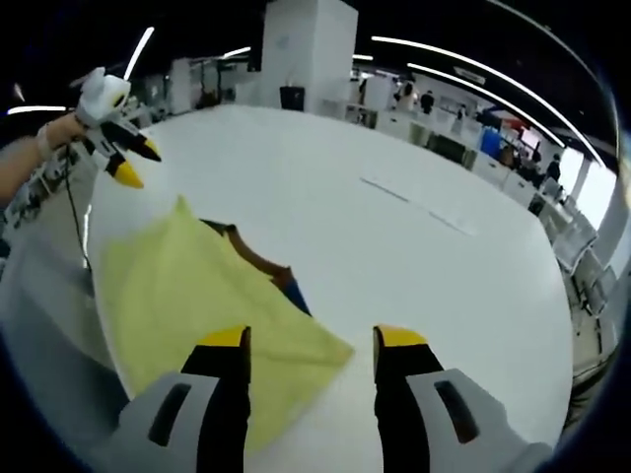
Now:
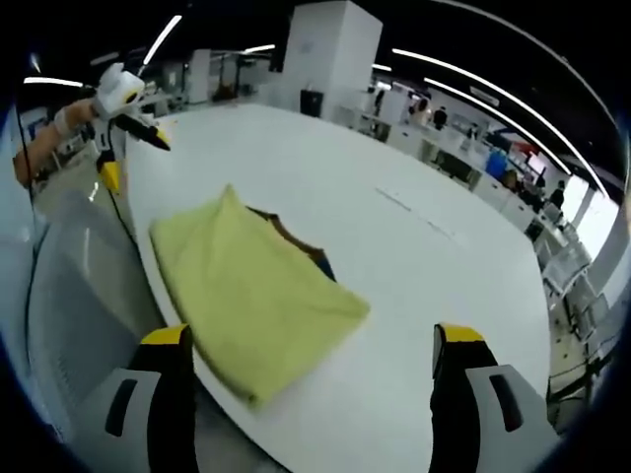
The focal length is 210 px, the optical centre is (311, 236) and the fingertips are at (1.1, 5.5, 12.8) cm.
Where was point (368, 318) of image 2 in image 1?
[352, 364]
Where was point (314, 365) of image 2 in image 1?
[275, 434]
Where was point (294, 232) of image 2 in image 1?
[254, 247]
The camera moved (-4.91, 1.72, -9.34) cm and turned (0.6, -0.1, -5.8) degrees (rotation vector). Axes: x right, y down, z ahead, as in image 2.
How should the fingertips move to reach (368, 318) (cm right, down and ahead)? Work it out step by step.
In image 1: (352, 364)
Lens distortion: too large to triangulate
Depth by eye ≈ 26.6 cm
Right of the camera ≈ 7.8 cm
Down from the camera ≈ 11.4 cm
Offset = (right, down, depth) - fingertips = (7.8, 11.4, 26.6) - (1.1, 5.5, 12.8) = (6.7, 5.9, 13.8) cm
If I closed now, would that point be between the fingertips? no
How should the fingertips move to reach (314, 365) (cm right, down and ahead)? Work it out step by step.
In image 1: (275, 434)
Lens distortion: too large to triangulate
Depth by eye ≈ 20.9 cm
Right of the camera ≈ 0.3 cm
Down from the camera ≈ 14.8 cm
Offset = (right, down, depth) - fingertips = (0.3, 14.8, 20.9) - (1.1, 5.5, 12.8) = (-0.8, 9.3, 8.1) cm
If I closed now, would that point be between the fingertips? no
